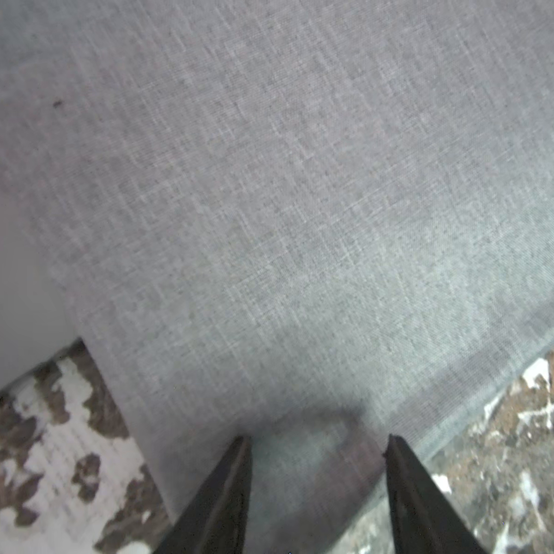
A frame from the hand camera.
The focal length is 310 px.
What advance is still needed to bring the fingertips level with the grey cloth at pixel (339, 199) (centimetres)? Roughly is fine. 4cm
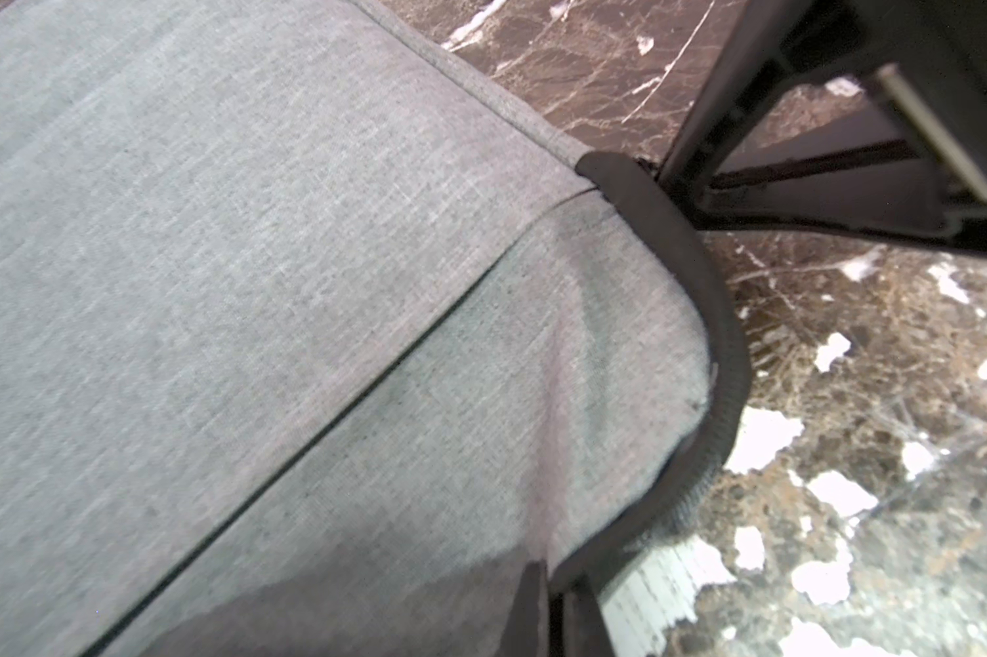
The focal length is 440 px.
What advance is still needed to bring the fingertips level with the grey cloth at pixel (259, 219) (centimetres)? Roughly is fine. 6cm
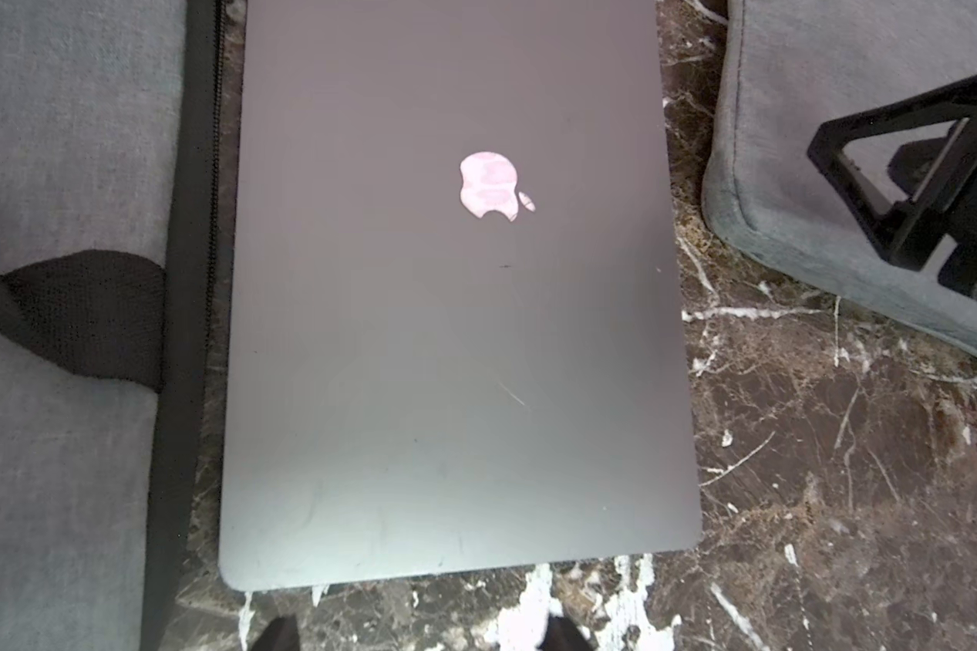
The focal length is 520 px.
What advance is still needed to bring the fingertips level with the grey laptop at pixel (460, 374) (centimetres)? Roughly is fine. 12cm
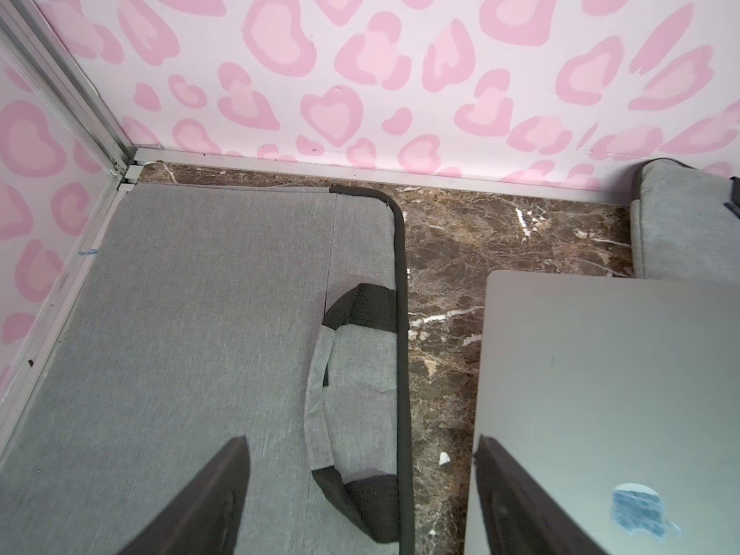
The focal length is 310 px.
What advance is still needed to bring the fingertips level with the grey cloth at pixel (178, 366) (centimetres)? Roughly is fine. 14cm
